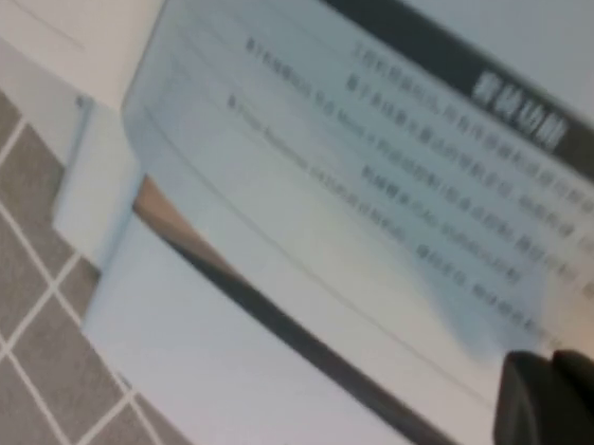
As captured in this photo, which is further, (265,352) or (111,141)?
(111,141)

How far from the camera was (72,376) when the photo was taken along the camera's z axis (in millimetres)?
244

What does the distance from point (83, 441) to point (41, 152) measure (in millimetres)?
110

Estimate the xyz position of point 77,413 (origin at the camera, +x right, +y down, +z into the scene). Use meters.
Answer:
(-0.084, 0.073, 0.245)

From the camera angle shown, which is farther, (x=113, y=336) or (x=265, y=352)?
(x=113, y=336)

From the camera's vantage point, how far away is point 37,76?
0.736 feet

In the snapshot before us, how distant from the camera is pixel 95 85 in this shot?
7.60 inches

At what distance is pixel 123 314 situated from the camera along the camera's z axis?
20.5cm

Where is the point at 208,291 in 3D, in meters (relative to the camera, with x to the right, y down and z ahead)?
(-0.025, 0.020, 0.182)

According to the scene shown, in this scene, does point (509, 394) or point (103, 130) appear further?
point (103, 130)

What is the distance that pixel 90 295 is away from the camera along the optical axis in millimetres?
231

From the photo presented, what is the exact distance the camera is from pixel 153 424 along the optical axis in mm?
227

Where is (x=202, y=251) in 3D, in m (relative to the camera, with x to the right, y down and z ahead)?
(-0.027, 0.008, 0.180)

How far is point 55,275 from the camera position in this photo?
0.240m

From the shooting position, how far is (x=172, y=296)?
0.189m

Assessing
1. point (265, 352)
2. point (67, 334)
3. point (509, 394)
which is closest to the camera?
point (509, 394)

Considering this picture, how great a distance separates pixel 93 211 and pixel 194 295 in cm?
5.5

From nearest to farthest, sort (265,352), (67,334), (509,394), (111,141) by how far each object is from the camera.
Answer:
(509,394) → (265,352) → (111,141) → (67,334)

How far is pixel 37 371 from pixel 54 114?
10.2 centimetres

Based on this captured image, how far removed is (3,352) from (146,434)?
0.077 meters

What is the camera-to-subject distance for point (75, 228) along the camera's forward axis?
0.222m

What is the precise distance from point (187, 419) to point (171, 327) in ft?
0.092
